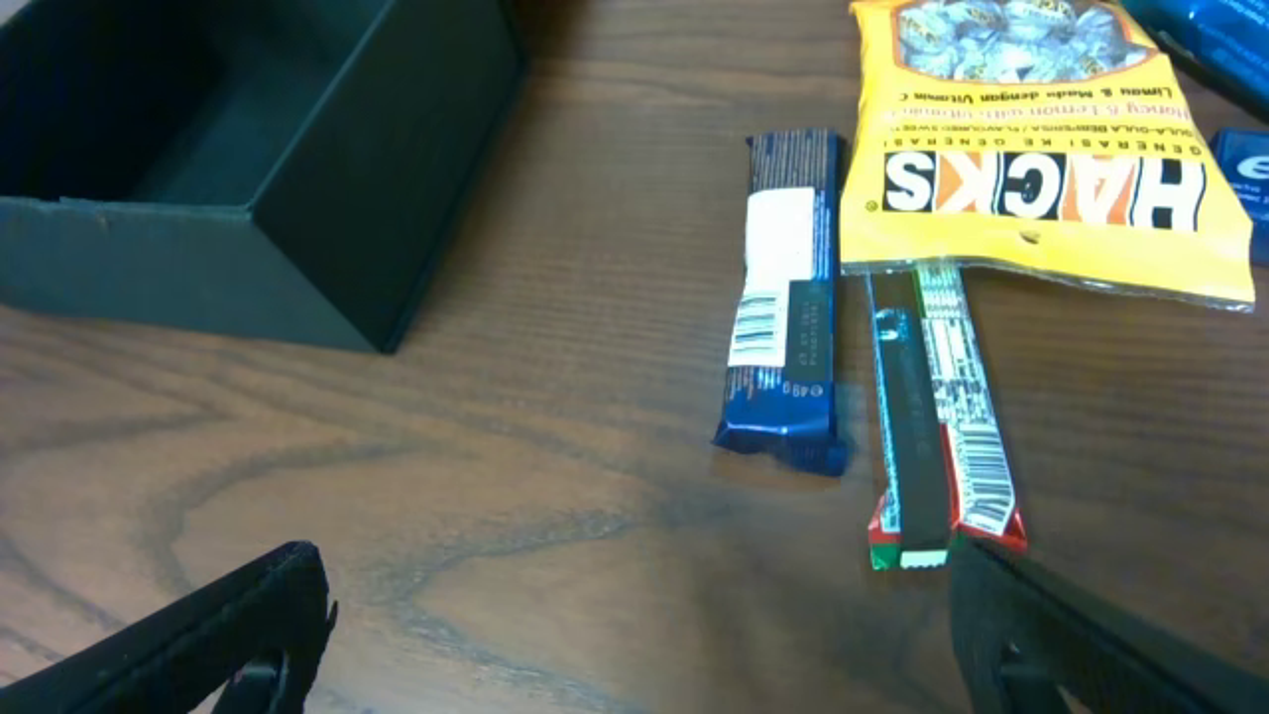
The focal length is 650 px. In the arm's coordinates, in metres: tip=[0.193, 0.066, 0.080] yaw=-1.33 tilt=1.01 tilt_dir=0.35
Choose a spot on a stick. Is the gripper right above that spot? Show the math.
Stick: at (932, 425)
Going straight down, the gripper lands at: (692, 671)
Gap right in the picture ≈ 0.071 m
Gap up in the picture ≈ 0.058 m
Picture right, in the arm's axes = (cos(yaw), sin(yaw)) = (cos(-1.33), sin(-1.33)) = (0.238, -0.971)
Picture up, in the arm's axes = (-sin(yaw), cos(yaw)) = (0.971, 0.238)
Move = gap right * picture right + gap up * picture up = 0.071 * (0.238, -0.971) + 0.058 * (0.971, 0.238) = (0.073, -0.055) m
Goal = tip + move = (0.193, 0.066) + (0.073, -0.055) = (0.266, 0.011) m
Length of the move = sqrt(0.073^2 + (-0.055)^2) = 0.091 m
Lined up (within 0.02 m)? 0.091 >= 0.02, so no
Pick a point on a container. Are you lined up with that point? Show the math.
Container: at (240, 139)
Going straight down, the gripper lands at: (692, 671)
Gap right in the picture ≈ -0.221 m
Gap up in the picture ≈ 0.252 m
Picture right, in the arm's axes = (cos(yaw), sin(yaw)) = (cos(-1.33), sin(-1.33)) = (0.238, -0.971)
Picture up, in the arm's axes = (-sin(yaw), cos(yaw)) = (0.971, 0.238)
Move = gap right * picture right + gap up * picture up = -0.221 * (0.238, -0.971) + 0.252 * (0.971, 0.238) = (0.192, 0.275) m
Goal = tip + move = (0.193, 0.066) + (0.192, 0.275) = (0.385, 0.341) m
Length of the move = sqrt(0.192^2 + 0.275^2) = 0.335 m
Lined up (within 0.02 m)? 0.335 >= 0.02, so no
